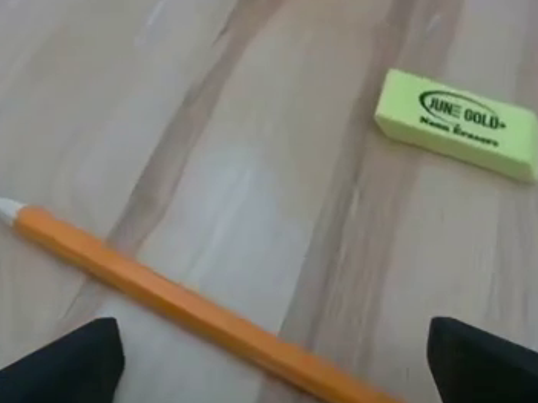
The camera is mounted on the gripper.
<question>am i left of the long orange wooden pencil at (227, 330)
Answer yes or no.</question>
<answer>no</answer>
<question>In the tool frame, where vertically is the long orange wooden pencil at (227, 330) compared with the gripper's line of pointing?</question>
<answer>up by 4 millimeters</answer>
